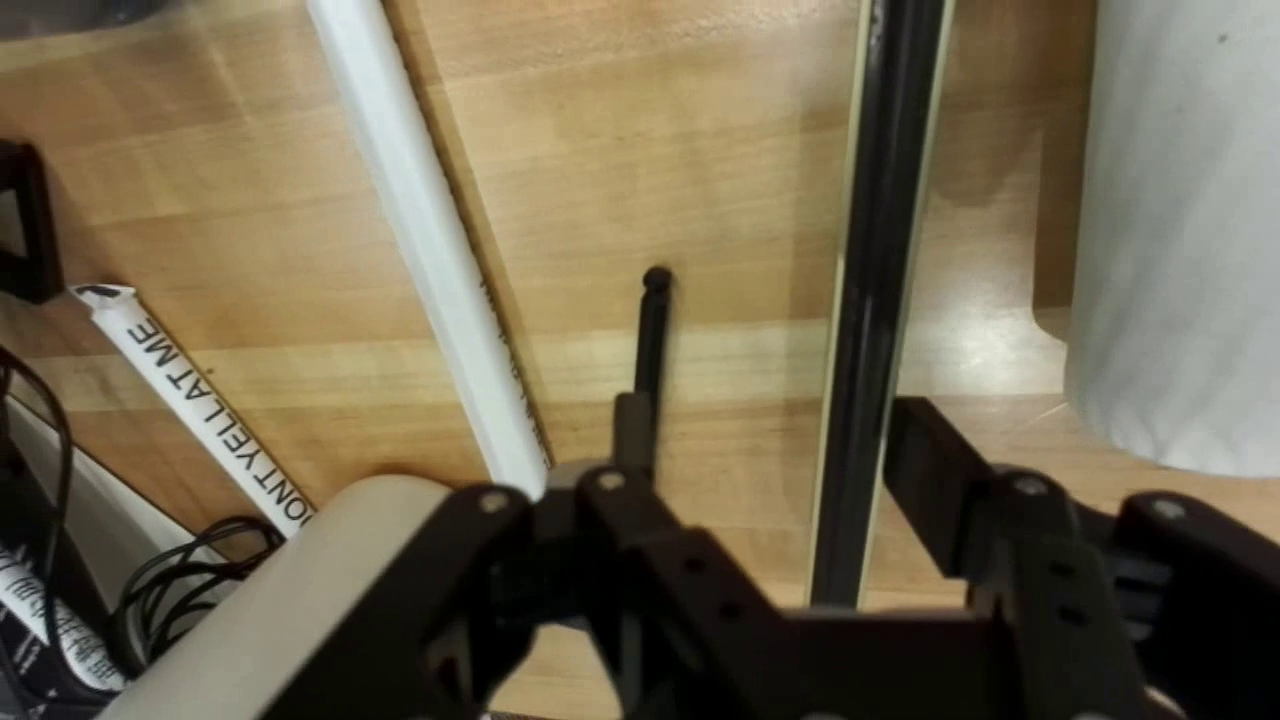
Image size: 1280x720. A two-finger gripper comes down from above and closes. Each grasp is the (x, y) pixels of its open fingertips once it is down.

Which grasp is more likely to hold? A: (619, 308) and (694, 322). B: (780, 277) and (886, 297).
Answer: A

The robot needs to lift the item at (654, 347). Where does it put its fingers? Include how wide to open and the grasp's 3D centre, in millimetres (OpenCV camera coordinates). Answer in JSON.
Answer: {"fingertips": [[610, 317], [702, 333]], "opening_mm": 30, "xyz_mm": [4, -11, 228]}

